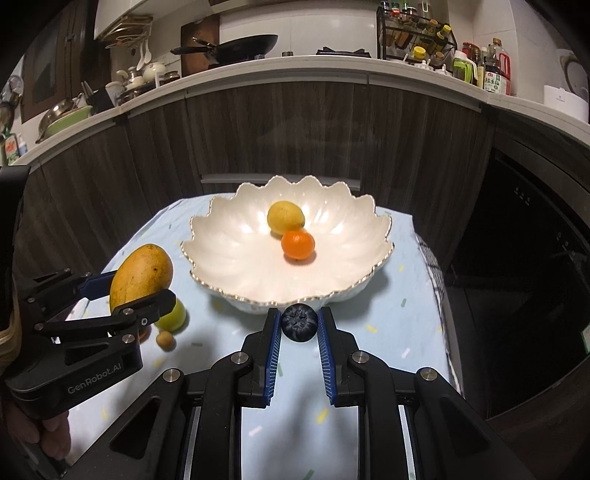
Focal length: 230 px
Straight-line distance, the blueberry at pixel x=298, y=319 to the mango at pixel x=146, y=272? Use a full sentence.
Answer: From the blueberry at pixel x=298, y=319 to the mango at pixel x=146, y=272 it is 0.112 metres.
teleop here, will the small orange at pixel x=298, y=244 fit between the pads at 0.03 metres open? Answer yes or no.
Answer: no
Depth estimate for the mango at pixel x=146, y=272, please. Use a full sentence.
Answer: Along the camera's viewing axis, the mango at pixel x=146, y=272 is 0.135 metres out.
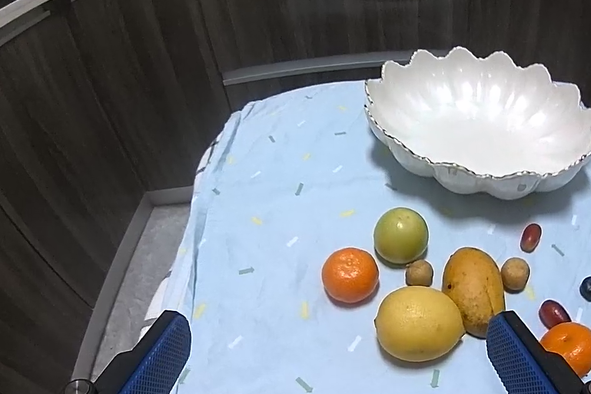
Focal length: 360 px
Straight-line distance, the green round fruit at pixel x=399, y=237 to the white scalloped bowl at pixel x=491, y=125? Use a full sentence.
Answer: From the green round fruit at pixel x=399, y=237 to the white scalloped bowl at pixel x=491, y=125 it is 0.254 metres.
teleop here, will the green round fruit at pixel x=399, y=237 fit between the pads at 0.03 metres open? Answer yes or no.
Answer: no
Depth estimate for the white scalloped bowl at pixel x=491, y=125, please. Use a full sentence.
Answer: Along the camera's viewing axis, the white scalloped bowl at pixel x=491, y=125 is 0.441 metres out.
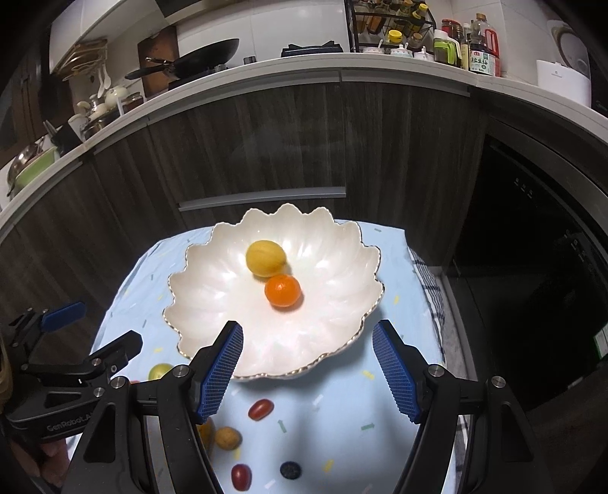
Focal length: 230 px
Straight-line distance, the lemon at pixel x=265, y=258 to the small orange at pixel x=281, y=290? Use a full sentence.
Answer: From the lemon at pixel x=265, y=258 to the small orange at pixel x=281, y=290 it is 0.058 metres.
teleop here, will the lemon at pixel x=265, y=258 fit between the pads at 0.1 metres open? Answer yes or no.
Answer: yes
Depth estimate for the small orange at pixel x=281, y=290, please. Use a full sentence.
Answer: Along the camera's viewing axis, the small orange at pixel x=281, y=290 is 0.290 metres out.
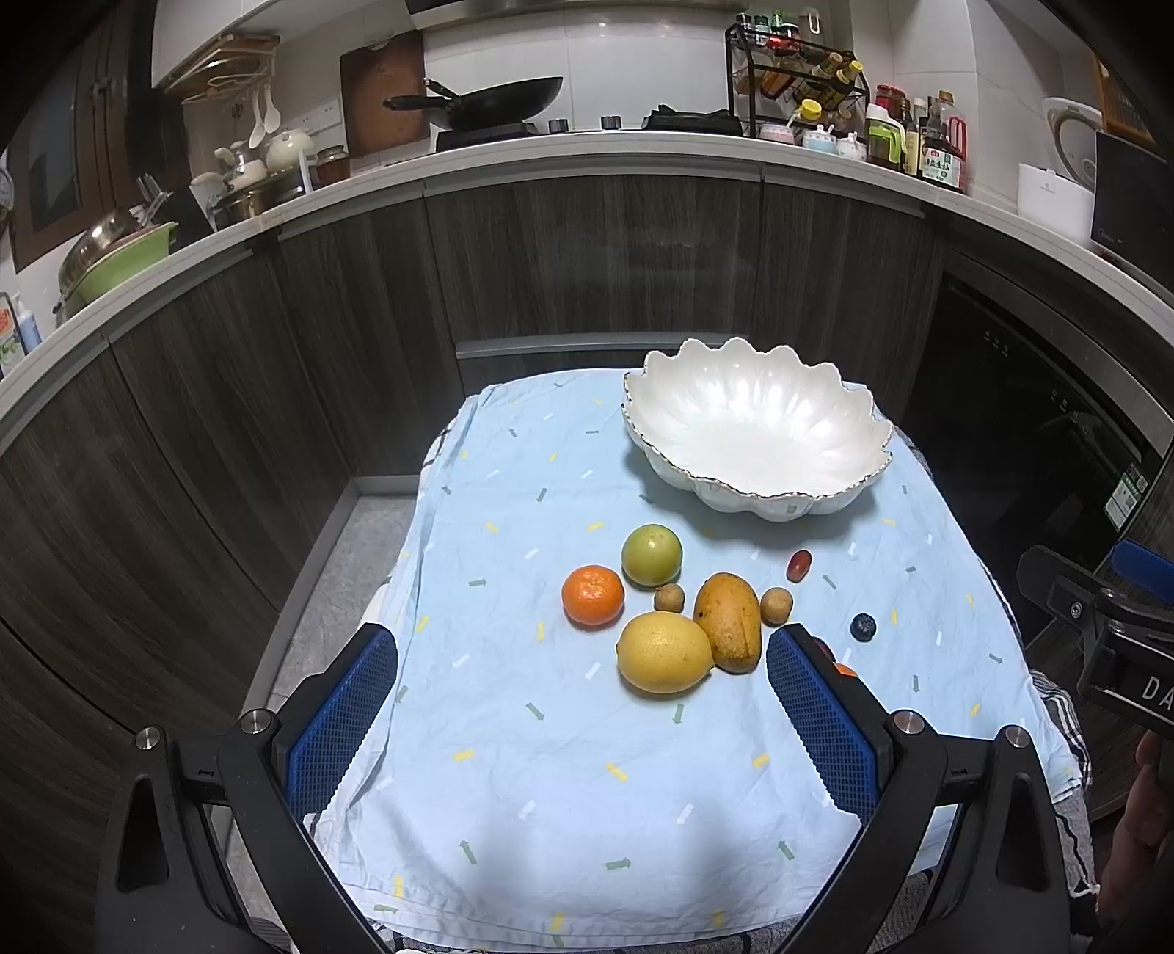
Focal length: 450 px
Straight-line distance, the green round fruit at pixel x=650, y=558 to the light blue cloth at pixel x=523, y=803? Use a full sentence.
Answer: From the green round fruit at pixel x=650, y=558 to the light blue cloth at pixel x=523, y=803 it is 0.195 metres.
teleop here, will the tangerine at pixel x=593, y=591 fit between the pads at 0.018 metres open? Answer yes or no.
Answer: no
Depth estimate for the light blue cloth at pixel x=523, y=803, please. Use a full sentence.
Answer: Along the camera's viewing axis, the light blue cloth at pixel x=523, y=803 is 0.229 metres out.
